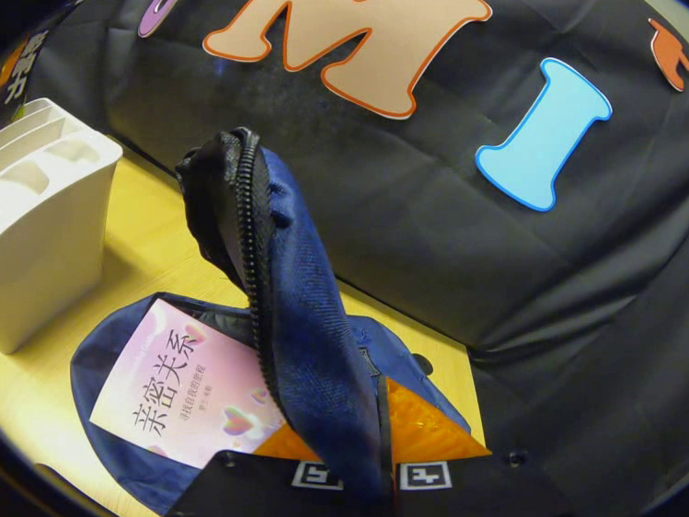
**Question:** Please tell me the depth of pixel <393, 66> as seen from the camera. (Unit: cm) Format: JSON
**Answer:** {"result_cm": 33.7}

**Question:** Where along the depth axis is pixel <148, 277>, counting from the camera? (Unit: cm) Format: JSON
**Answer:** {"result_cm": 35.5}

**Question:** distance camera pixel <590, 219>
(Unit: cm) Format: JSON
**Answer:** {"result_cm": 40.6}

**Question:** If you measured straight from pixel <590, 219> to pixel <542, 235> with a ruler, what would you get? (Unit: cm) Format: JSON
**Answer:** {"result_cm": 11.7}

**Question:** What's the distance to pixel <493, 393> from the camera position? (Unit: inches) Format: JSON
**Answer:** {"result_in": 26.1}

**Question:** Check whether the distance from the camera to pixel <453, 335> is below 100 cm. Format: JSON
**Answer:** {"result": true}

